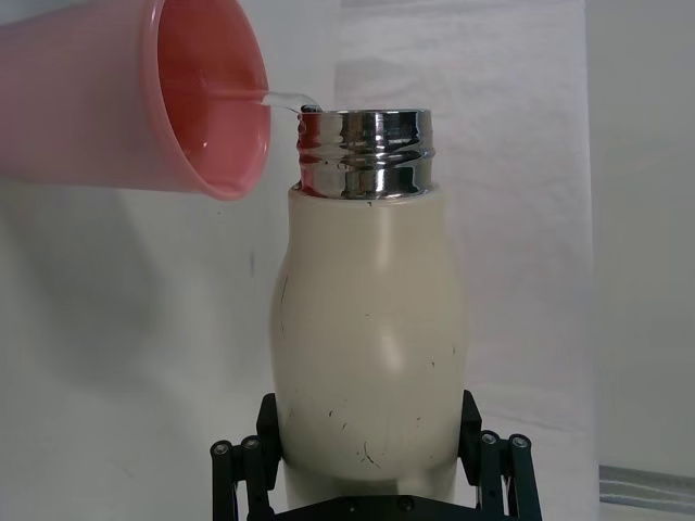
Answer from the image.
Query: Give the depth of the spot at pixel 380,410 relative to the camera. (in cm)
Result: About 12.8 centimeters.
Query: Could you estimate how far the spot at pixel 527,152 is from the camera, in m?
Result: About 0.510 meters.
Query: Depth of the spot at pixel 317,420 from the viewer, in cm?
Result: About 13.3 centimeters.
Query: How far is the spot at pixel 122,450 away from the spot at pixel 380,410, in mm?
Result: About 147 millimeters.
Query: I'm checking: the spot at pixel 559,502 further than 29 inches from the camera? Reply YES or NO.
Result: NO.
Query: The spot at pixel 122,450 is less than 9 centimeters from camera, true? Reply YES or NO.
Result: NO.
